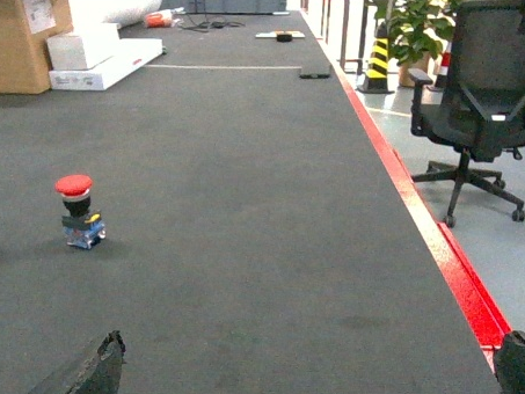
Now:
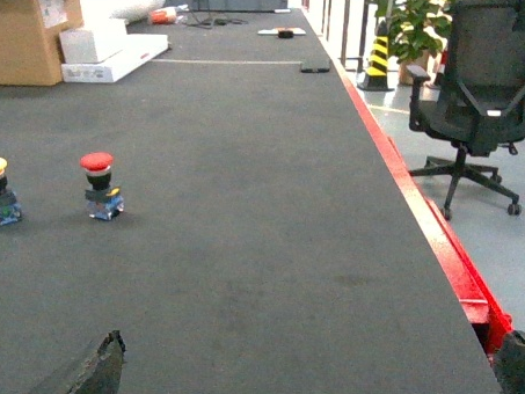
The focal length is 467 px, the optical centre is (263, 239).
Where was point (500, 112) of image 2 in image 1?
[504, 117]
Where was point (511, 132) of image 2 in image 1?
[516, 137]
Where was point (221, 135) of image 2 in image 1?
[215, 147]
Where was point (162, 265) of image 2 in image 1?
[145, 304]
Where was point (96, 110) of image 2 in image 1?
[84, 121]
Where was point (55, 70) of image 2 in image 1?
[42, 77]
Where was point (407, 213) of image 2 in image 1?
[417, 239]
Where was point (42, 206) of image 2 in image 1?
[16, 232]
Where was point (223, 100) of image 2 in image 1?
[218, 109]
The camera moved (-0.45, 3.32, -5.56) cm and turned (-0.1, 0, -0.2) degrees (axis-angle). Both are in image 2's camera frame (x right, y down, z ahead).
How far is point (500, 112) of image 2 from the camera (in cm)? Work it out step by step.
Match in image 1: (504, 117)
Lens distortion: small
With the camera's turn undone = (504, 117) rotated by (0.1, 0, 0.2) degrees = (505, 117)
Parallax in x = 505 - 500 = 5 px, too small to triangulate
Estimated depth ~ 203.3 cm
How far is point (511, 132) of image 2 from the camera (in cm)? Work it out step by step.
Match in image 1: (516, 137)
Lens distortion: small
With the camera's turn undone = (516, 137) rotated by (0.1, 0, 0.2) degrees = (516, 137)
Parallax in x = 516 - 511 = 5 px, too small to triangulate
Estimated depth ~ 212.6 cm
